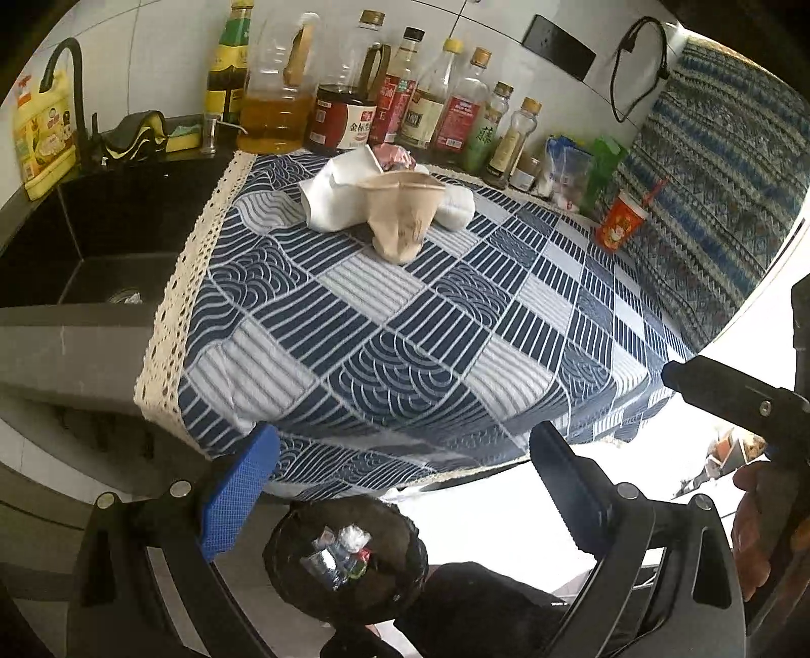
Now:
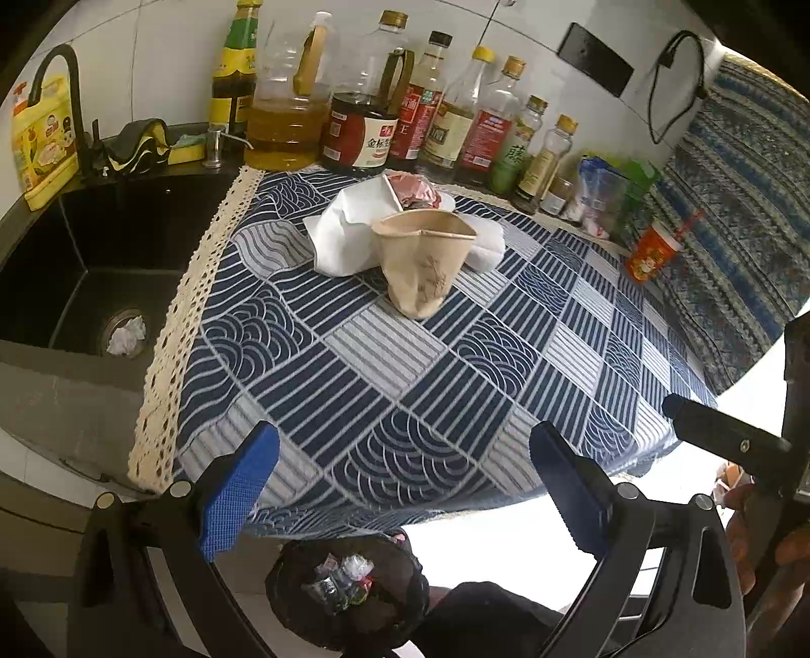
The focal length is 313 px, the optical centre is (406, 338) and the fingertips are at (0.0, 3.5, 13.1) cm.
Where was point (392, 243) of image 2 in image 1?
[375, 195]
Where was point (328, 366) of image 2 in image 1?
[322, 298]
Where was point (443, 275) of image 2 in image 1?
[419, 220]
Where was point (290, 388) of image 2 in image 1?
[289, 315]
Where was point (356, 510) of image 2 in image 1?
[350, 425]
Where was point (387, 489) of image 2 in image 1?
[378, 397]
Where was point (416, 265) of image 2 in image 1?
[397, 214]
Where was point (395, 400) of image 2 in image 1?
[382, 324]
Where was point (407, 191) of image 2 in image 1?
[387, 156]
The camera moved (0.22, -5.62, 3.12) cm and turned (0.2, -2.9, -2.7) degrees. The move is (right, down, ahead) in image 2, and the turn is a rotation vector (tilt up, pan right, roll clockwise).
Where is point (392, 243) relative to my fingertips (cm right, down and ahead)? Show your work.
In image 1: (375, 195)
Lens distortion: too large to triangulate
Estimated depth ~ 23.0 cm
Right of the camera ~ -1.1 cm
Down from the camera ~ -7.2 cm
Offset = (right, down, depth) - fingertips = (-1.1, -7.2, 23.0) - (0.0, 3.5, 13.1) = (-1.1, -10.7, 9.9) cm
Would the fingertips close on that exact spot? no
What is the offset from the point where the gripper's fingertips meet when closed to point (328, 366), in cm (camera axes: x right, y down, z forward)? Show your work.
In image 1: (322, 298)
Lens distortion: small
Without the rotation = (322, 298) rotated by (-0.2, 2.9, 2.7) degrees = (341, 296)
Shift in y = 296 - 366 = -70 px
Pixels from centre = 296 - 338 = -42 px
Depth = (focal length * move down - pixels from centre * move ahead) / shift = (313 * (-5.62) - (-42) * 3.12) / (-70) = (-1759.06 - (-131.04)) / (-70) = -1628.02 / (-70) = 23.3 cm
Right of the camera ~ -6.0 cm
Down from the camera ~ 2.2 cm
Offset = (right, down, depth) - fingertips = (-6.0, 2.2, 23.3) - (0.0, 3.5, 13.1) = (-6.0, -1.3, 10.2) cm
Would the fingertips close on that exact spot? no
